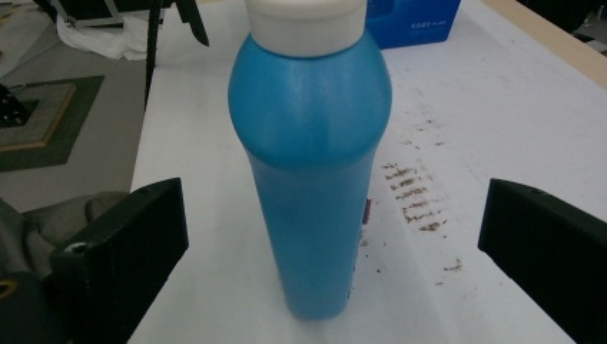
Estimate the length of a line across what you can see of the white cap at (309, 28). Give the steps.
Physical span ~ 2.9 cm
Edge pixels: (251, 28), (362, 28)
Apparent span = 362 - 251 = 111 px
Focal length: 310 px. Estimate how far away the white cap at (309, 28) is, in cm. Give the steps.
Depth = focal length * physical span / apparent span = 310 * 2.9 / 111 = 8.1 cm
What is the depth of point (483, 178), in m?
0.269
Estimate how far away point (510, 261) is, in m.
0.084
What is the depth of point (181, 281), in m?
0.221
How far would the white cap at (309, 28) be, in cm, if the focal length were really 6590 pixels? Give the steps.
Depth = focal length * physical span / apparent span = 6590 * 2.9 / 111 = 172.2 cm
